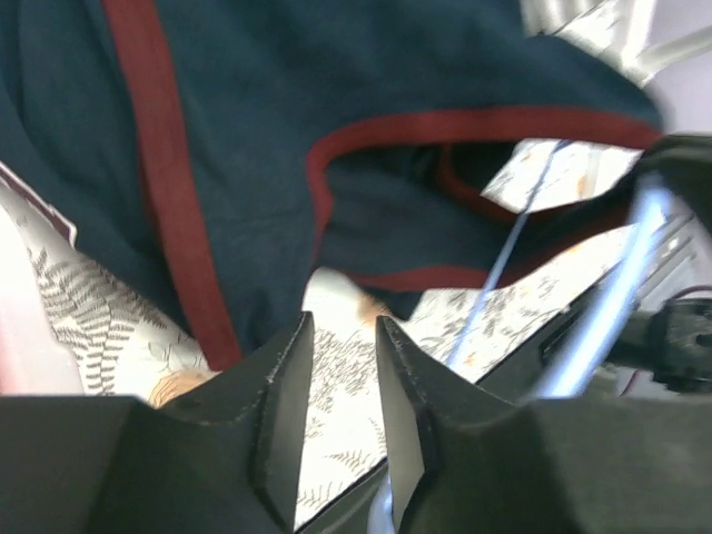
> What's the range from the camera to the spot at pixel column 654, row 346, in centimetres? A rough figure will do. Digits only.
41
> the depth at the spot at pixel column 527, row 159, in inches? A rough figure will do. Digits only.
16
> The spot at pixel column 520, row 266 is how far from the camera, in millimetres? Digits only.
281
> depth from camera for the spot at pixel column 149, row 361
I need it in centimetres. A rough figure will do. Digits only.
23
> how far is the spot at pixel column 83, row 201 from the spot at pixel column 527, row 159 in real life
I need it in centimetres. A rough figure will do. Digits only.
37
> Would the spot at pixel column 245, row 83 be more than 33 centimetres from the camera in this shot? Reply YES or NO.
NO
